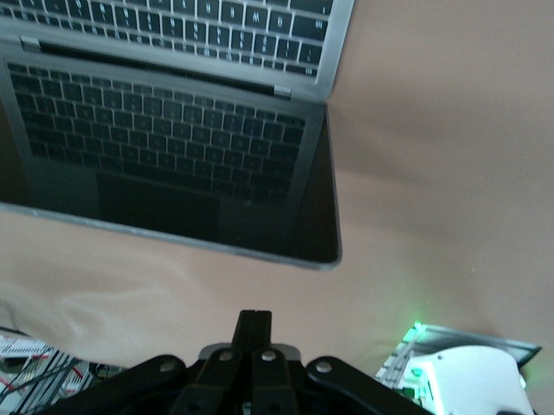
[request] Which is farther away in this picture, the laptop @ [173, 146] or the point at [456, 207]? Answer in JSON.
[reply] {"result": "point at [456, 207]"}
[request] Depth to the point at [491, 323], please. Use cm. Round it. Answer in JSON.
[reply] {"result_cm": 47}
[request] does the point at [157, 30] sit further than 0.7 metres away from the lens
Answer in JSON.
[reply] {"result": false}
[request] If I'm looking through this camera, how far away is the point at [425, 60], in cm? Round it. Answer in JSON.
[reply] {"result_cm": 28}
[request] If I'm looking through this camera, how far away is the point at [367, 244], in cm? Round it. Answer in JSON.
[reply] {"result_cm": 40}
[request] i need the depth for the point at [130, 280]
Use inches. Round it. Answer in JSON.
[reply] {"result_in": 19}
